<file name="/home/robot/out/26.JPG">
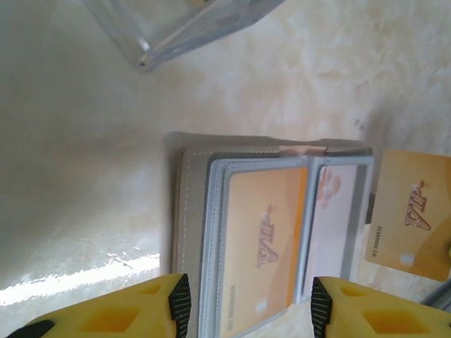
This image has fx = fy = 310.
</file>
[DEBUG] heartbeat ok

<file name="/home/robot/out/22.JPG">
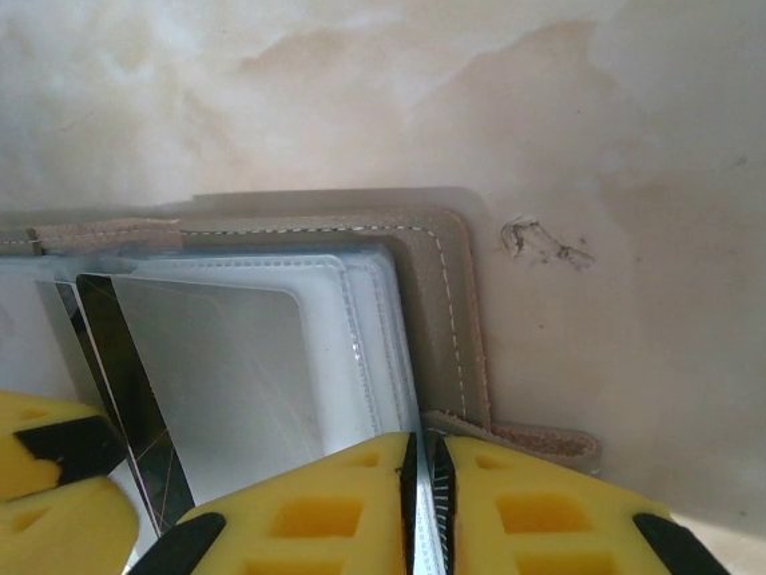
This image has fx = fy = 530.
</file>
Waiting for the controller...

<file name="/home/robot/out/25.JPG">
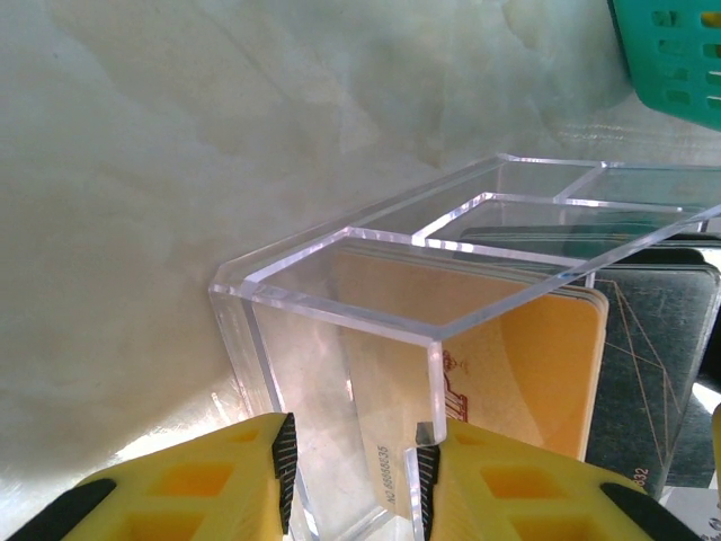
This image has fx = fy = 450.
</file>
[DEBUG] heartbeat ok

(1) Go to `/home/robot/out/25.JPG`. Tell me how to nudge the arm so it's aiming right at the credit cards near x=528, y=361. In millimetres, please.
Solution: right: 32 mm; up: 22 mm
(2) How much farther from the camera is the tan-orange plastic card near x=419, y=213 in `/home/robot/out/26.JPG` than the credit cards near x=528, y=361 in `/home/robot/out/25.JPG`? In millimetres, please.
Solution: 129 mm
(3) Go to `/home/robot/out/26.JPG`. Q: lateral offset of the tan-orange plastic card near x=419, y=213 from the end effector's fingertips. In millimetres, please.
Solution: right: 115 mm
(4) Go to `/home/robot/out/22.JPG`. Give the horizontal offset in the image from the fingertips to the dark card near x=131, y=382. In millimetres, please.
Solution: left: 71 mm
